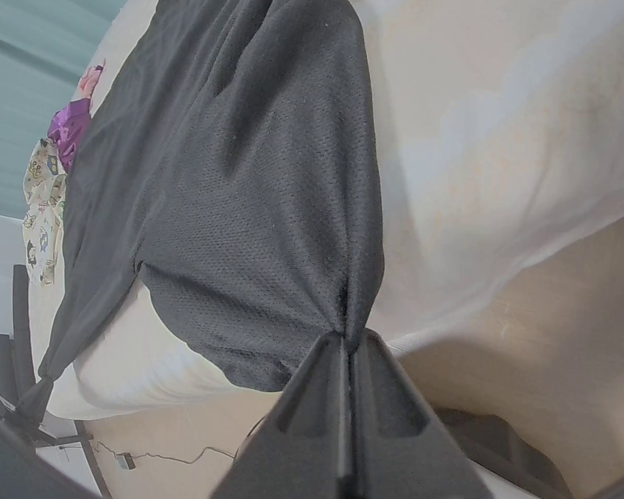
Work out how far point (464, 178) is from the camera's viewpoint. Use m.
0.074 m

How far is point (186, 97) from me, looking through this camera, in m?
0.170 m

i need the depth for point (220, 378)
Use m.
0.158 m

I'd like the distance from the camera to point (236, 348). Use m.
0.120 m

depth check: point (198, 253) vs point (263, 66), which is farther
point (198, 253)

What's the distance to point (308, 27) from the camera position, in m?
0.084 m

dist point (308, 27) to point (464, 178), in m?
0.084 m

